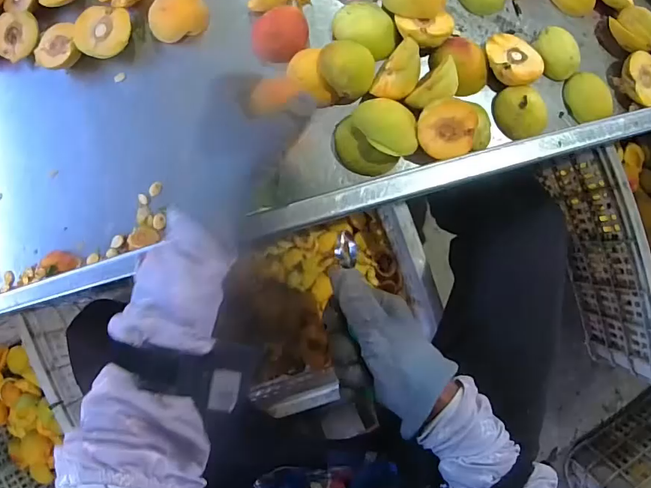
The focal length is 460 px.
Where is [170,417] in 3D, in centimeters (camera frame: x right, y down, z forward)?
(-10.3, 12.0, 28.6)

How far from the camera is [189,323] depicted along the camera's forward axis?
30.6cm

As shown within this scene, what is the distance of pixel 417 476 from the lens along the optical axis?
40.0cm

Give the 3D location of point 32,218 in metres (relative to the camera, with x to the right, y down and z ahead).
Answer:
(-0.325, -0.031, 0.440)

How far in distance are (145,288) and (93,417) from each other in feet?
0.331

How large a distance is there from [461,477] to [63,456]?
29.4cm

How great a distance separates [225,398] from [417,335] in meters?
0.154

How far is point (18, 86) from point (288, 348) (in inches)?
20.29

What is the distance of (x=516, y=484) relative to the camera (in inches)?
11.95

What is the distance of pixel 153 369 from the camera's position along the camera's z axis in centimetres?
29.2

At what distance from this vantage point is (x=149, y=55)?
0.439 m

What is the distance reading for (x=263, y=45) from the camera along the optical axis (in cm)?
40.7

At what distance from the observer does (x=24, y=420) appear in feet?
2.316

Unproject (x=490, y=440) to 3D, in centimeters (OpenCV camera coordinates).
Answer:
(13.4, 14.9, 31.9)

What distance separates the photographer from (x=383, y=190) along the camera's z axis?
37.8 centimetres

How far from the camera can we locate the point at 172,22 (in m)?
0.406

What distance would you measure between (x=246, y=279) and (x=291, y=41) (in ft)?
1.169
